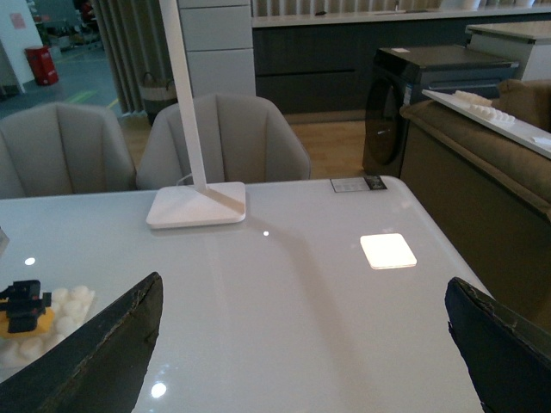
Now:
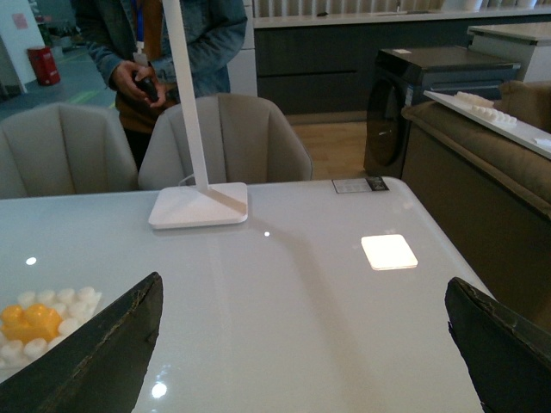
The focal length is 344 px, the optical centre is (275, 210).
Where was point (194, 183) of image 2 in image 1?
[192, 183]
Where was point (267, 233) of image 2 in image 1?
[266, 233]
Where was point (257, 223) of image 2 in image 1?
[256, 222]
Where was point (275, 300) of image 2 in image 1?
[273, 300]
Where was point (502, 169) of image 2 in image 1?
[500, 168]
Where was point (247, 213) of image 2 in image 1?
[245, 213]
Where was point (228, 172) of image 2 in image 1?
[226, 171]
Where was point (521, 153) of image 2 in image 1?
[519, 152]
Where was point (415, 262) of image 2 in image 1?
[414, 261]
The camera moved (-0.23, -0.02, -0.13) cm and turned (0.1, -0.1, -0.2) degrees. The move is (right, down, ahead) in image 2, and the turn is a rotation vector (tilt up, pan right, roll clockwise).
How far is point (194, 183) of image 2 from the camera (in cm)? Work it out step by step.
In image 1: (192, 183)
Lens distortion: small
With the camera's turn undone = (192, 183) rotated by (-0.1, 0.1, 0.2) degrees = (193, 183)
Disparity in x = 193 − 194 = -1 px, too small to triangulate
Estimated depth ≈ 93.1 cm
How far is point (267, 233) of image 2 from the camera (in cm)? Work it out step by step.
In image 1: (266, 233)
Lens distortion: small
With the camera's turn undone = (266, 233) rotated by (-0.1, 0.1, 0.2) degrees = (267, 234)
Disparity in y = 234 − 233 = 1 px, too small to triangulate
Estimated depth ≈ 73.0 cm
